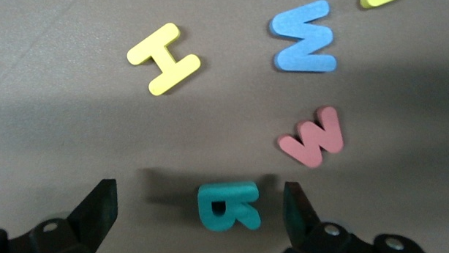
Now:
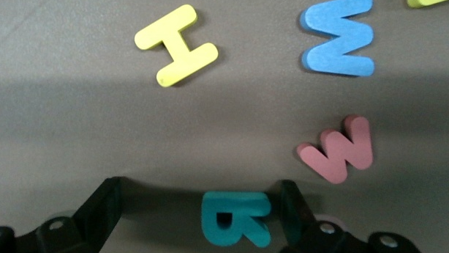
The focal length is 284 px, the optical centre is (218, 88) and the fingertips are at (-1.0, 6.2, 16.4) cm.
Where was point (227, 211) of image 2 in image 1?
[221, 199]
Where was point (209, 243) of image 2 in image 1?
[206, 228]
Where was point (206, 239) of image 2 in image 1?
[203, 225]
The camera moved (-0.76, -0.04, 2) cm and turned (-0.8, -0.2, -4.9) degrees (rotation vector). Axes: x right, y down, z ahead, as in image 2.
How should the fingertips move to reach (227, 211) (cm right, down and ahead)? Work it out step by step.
In image 1: (221, 199)
Lens distortion: small
Without the rotation = (221, 199) rotated by (0.8, 0.2, 4.9) degrees = (213, 194)
Shift in y = 194 - 211 = -17 px
Pixels from centre = 194 - 88 = 106 px
Depth = (focal length * move down - pixels from centre * move ahead) / shift = (284 * (-0.04) - 106 * 2) / (-17) = (-11.36 - 212) / (-17) = -223.36 / (-17) = 13.1 cm
Right of the camera = (x - centre x) * depth / focal length = (227 - 218) * 13.1 / 284 = 0.4 cm
Down from the camera = (y - centre y) * depth / focal length = (211 - 88) * 13.1 / 284 = 5.7 cm
Offset = (right, down, depth) - fingertips = (0.4, 5.7, 13.1) - (-1.0, 6.2, 16.4) = (1.4, -0.5, -3.3) cm
Between the fingers? maybe
